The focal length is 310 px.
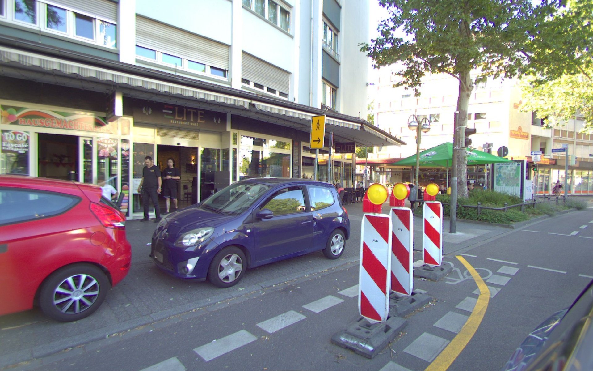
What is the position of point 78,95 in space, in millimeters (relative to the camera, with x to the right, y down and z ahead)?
(-5477, -2127, 7864)

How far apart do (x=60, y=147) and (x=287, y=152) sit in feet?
30.0

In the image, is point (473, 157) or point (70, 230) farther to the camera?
point (473, 157)

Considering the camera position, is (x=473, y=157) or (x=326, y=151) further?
(x=326, y=151)

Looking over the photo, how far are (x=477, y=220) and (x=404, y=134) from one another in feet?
79.8

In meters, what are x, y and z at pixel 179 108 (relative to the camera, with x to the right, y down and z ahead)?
(-3.54, -2.21, 9.58)

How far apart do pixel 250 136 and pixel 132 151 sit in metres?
4.47

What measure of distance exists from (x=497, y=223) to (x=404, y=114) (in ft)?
83.2

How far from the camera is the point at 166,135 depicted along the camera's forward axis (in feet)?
33.0

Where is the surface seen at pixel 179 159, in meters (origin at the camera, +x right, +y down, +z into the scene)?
(-5.94, -1.14, 16.14)

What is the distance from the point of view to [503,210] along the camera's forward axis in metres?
10.4

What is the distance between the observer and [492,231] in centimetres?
875

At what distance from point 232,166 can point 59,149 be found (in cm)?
733

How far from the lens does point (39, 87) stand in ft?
24.1

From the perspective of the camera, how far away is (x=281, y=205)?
6652mm

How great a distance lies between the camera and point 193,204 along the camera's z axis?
5164mm

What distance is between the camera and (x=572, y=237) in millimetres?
8075

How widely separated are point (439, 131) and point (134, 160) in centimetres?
3024

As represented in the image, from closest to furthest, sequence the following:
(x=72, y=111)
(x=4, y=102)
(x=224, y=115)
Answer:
1. (x=4, y=102)
2. (x=72, y=111)
3. (x=224, y=115)

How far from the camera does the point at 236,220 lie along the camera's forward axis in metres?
4.35

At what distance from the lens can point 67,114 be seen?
304 inches

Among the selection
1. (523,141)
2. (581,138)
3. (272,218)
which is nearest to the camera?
(272,218)

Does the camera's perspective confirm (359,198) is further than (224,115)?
Yes
